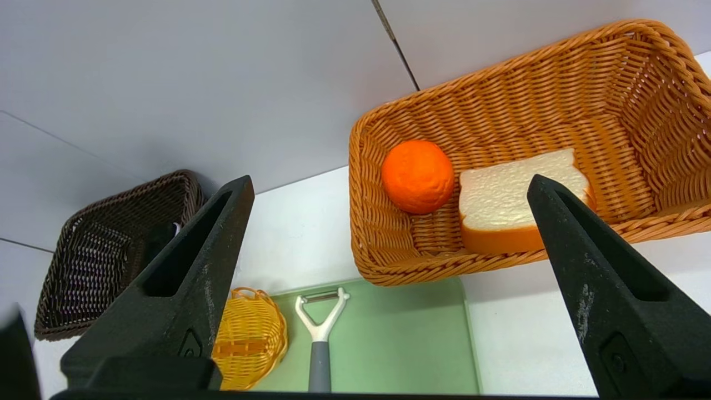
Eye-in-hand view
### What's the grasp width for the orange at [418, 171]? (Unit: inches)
2.8

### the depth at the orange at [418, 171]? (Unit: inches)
13.8

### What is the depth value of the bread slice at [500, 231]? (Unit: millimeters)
267

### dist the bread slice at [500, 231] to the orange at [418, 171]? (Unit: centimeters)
10.8

